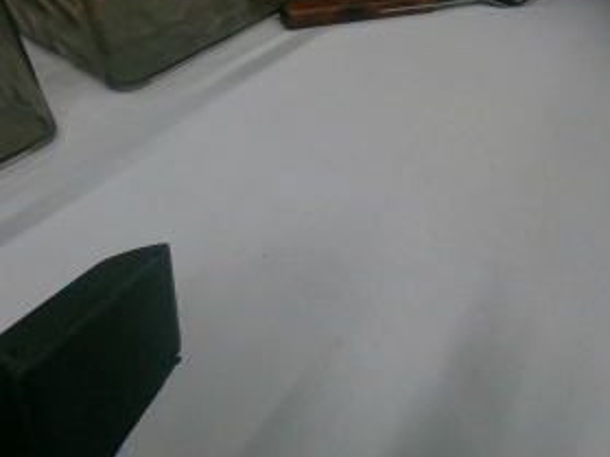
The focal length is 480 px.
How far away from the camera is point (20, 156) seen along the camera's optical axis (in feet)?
0.620

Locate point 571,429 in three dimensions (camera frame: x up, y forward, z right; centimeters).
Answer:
(-5.8, 12.9, 7.7)

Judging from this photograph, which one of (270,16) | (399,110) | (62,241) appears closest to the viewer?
(62,241)

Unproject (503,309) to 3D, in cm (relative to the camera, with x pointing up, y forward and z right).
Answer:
(-2.7, 15.4, 6.8)

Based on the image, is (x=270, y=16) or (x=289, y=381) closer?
(x=289, y=381)

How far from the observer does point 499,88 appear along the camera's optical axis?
240 mm

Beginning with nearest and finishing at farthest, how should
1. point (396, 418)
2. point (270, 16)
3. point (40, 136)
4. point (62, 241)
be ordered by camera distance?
point (396, 418) < point (62, 241) < point (40, 136) < point (270, 16)

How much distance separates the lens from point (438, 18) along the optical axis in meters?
0.285

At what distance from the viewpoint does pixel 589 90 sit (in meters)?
0.245

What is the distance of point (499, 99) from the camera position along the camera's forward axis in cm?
23.4

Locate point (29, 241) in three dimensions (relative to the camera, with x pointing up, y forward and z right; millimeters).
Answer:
(-4, 165, -89)

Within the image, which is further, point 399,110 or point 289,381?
point 399,110

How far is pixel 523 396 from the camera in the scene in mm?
135

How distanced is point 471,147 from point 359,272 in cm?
8.9

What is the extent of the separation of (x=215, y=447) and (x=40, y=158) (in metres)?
0.129

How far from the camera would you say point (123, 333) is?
0.070 metres

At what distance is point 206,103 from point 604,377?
18.8 centimetres

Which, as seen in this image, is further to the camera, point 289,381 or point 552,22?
point 552,22

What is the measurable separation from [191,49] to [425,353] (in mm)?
177

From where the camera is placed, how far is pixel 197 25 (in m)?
0.227

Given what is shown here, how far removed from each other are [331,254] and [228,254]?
1.37 inches

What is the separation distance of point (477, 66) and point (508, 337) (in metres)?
0.166

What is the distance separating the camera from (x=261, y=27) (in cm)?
26.1
